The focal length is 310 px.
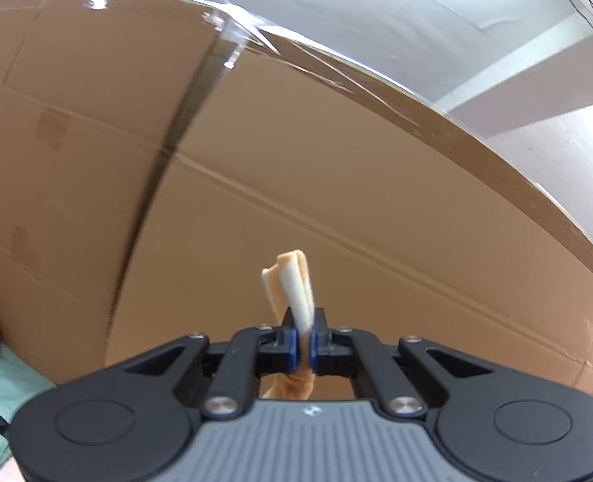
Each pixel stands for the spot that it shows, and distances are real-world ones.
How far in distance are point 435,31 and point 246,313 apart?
4.278ft

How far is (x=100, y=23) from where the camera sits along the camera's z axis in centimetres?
28.1

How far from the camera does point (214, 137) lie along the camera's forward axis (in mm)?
297

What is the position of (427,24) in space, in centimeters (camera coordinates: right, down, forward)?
(52.0, -88.6, 97.2)

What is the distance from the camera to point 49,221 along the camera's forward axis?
12.99 inches

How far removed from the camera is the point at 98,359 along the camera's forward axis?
1.129 ft

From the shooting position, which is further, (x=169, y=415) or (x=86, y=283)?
(x=86, y=283)

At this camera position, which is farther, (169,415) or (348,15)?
(348,15)

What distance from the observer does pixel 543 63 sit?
2.105 ft

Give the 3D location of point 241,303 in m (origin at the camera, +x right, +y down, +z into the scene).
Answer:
(-0.057, 0.064, 0.314)

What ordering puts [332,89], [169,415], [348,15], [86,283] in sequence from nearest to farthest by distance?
[169,415] → [332,89] → [86,283] → [348,15]

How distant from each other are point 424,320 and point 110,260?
371mm

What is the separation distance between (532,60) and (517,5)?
0.24 metres

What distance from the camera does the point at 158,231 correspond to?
30.9 centimetres

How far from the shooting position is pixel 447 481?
0.122 feet

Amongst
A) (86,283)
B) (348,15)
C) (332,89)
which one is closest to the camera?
(332,89)

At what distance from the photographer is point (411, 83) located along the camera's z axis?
123.2 cm

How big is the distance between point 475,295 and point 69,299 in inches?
20.30

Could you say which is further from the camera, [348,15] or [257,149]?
[348,15]

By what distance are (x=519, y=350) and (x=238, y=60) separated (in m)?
0.49

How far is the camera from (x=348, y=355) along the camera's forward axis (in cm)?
9.9

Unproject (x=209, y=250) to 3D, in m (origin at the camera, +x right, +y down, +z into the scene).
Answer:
(-0.088, 0.009, 0.308)

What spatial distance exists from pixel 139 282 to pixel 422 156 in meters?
0.34
